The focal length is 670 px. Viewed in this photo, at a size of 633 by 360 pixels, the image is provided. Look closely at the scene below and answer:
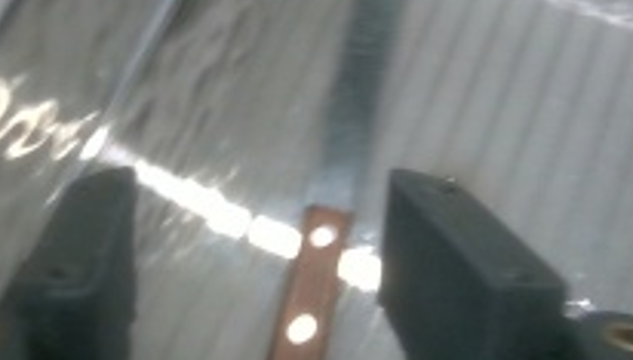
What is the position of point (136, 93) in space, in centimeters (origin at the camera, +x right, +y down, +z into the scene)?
(-3.9, -1.9, 14.0)

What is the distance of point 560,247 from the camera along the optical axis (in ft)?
0.696

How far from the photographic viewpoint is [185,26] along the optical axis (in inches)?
5.92

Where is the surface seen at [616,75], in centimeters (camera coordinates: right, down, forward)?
(9.3, -3.3, 23.0)

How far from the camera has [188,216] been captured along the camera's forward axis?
20.5cm

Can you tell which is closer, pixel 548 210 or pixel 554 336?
pixel 554 336

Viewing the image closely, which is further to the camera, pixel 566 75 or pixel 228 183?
pixel 566 75

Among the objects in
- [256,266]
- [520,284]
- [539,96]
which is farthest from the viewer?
[539,96]

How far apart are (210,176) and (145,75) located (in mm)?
72

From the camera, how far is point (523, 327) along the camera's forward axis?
0.246 feet

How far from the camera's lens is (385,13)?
0.231 meters

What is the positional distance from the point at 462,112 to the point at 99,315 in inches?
6.71

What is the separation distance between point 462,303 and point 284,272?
12.6cm

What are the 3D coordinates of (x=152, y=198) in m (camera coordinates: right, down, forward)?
(-0.052, 0.006, 0.204)

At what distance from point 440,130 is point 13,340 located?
6.83 inches

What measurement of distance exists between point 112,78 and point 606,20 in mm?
162

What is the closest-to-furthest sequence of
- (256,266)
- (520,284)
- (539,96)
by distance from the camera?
(520,284)
(256,266)
(539,96)

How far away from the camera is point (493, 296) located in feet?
0.242

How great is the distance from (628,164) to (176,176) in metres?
0.138

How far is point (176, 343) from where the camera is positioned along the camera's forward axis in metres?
0.194

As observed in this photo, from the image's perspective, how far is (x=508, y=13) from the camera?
0.234 metres

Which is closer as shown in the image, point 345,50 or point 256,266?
point 256,266

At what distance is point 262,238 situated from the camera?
0.205 meters
